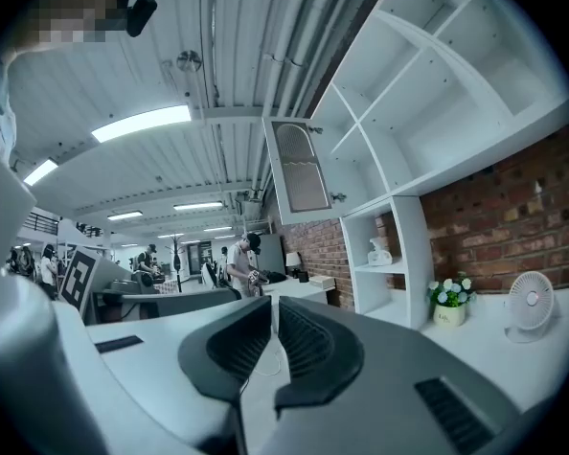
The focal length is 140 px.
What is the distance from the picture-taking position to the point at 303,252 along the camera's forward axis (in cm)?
194.1

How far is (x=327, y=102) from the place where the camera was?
2.129 ft

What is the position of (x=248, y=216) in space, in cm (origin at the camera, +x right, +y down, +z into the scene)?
(-93.2, -27.5, 369.1)

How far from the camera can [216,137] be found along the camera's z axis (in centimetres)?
181.7

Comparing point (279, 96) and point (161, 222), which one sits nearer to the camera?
point (279, 96)

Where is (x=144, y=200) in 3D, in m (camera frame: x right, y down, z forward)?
(-3.229, -0.627, 2.495)

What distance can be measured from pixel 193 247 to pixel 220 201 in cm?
129.9

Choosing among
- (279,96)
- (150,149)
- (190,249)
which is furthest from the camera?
(190,249)

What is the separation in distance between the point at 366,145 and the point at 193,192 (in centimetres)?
336.7

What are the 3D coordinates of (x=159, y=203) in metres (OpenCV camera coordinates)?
(-2.975, -0.578, 2.766)

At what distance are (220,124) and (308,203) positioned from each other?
1891 mm

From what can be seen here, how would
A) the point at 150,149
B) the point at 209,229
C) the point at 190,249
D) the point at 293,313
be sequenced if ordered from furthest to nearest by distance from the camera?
the point at 209,229, the point at 190,249, the point at 150,149, the point at 293,313

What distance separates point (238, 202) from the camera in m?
3.421

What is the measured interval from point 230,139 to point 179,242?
9.055ft

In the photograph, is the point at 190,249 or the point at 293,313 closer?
the point at 293,313

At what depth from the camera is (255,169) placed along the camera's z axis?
2.399m

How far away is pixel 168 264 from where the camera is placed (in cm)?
293.3

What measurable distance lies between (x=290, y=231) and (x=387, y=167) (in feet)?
6.220

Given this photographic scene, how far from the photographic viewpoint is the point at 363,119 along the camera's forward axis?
0.457 metres

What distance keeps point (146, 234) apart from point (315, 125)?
4506 mm

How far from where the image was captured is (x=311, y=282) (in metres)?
1.406

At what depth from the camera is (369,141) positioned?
0.460 m

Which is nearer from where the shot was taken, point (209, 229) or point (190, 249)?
point (190, 249)
